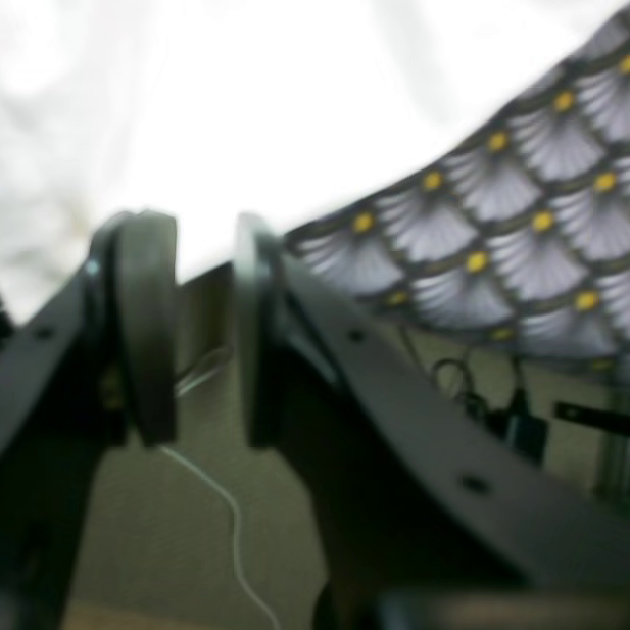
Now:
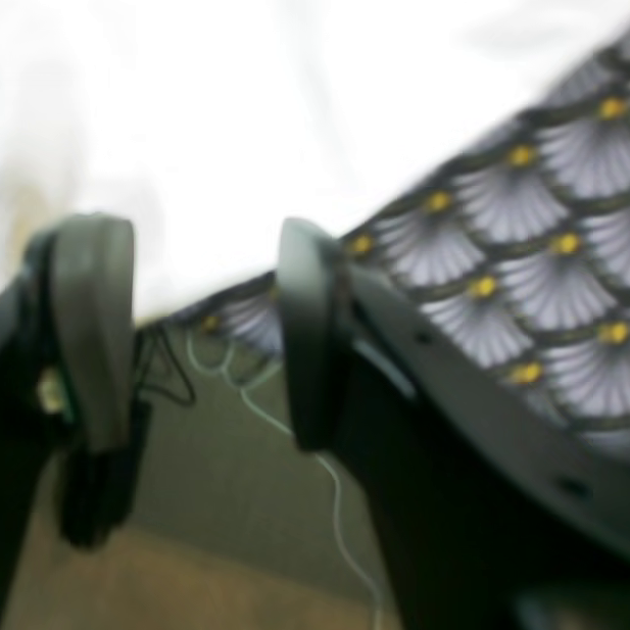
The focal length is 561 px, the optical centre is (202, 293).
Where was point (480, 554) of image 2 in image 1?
on the gripper
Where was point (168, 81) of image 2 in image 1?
[248, 1]
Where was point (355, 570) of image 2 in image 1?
[260, 603]
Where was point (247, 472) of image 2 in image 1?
[148, 512]
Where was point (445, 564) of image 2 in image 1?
on the gripper
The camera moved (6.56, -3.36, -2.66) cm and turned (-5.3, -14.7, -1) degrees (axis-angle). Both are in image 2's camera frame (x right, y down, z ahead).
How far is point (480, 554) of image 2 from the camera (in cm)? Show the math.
In image 1: it moves with the camera, so can't triangulate
Estimated depth ≈ 6.3 cm
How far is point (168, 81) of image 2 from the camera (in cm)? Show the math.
In image 1: (248, 1)
Lens distortion: small
With the camera's turn undone = (248, 1) rotated by (5.3, 14.7, 1) degrees = (413, -87)
Disparity in x = 413 − 168 = 245 px
Pixels from centre = 413 − 202 = 211 px
Depth = (focal length × move right − pixels from centre × move ahead) / disparity = (561 × 6.56 − 211 × (-2.66)) / 245 = (3680.16 − (-561.26)) / 245 = 4241.42 / 245 = 17.3 cm
